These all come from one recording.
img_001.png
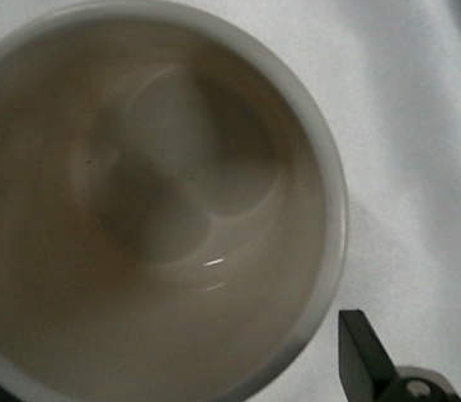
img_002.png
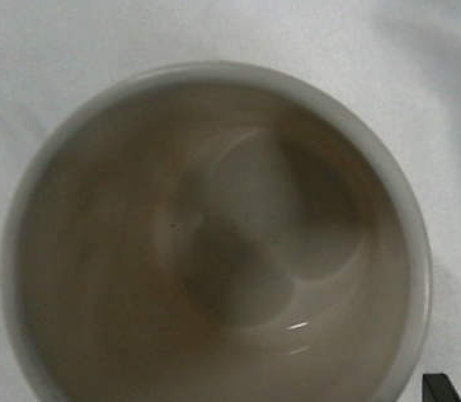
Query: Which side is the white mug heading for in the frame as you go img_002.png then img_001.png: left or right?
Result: left
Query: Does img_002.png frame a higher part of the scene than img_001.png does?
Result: yes
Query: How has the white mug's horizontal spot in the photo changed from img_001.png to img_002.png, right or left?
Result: right
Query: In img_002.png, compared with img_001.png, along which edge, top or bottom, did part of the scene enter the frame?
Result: top
